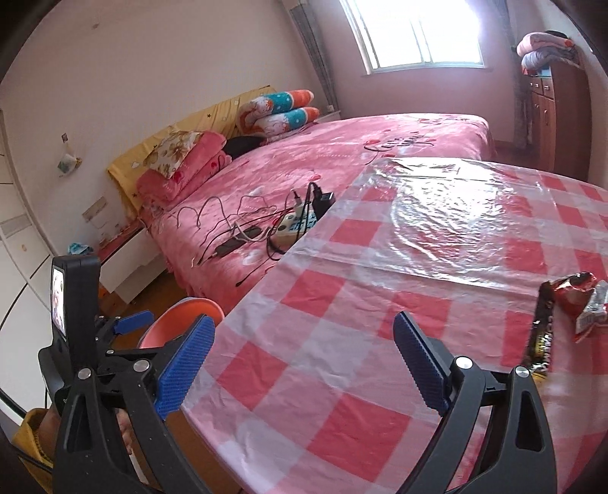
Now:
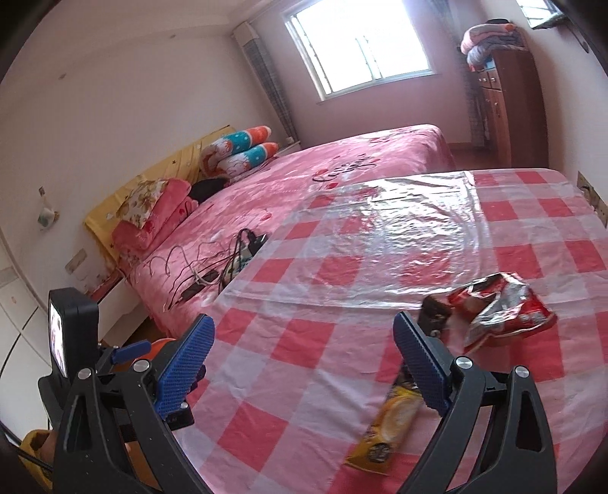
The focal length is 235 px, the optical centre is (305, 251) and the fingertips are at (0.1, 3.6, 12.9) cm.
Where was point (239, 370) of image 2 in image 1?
[332, 350]
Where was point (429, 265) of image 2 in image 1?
[527, 253]
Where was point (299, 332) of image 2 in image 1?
[410, 307]
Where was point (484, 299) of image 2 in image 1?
[584, 292]
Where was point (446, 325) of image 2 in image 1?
[552, 312]
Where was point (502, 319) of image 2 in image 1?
[604, 311]
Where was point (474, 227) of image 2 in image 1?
[556, 226]
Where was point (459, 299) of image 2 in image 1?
[562, 290]
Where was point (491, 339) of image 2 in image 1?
[594, 328]
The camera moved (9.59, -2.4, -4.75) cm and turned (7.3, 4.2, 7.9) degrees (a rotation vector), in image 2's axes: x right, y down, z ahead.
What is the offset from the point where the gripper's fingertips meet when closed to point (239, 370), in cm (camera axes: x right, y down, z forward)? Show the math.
Match in image 1: (332, 350)
Lens distortion: too large to triangulate
Depth ≈ 22.7 cm
Right of the camera ≈ -7.3 cm
Down from the camera ≈ 13.0 cm
Offset = (right, down, depth) - fingertips = (-7.3, 13.0, 22.7) - (0.1, 3.6, 12.9) = (-7.4, 9.4, 9.8) cm
Would the fingertips close on that exact spot? no
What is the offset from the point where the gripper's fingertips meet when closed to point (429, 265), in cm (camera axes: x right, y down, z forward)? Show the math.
Match in image 1: (527, 253)
Lens distortion: too large to triangulate
Depth ≈ 24.1 cm
Right of the camera ≈ 14.0 cm
Down from the camera ≈ 1.6 cm
Offset = (right, down, depth) - fingertips = (14.0, 1.6, 24.1) - (0.1, 3.6, 12.9) = (13.9, -2.0, 11.2) cm
Would the fingertips close on that exact spot? no
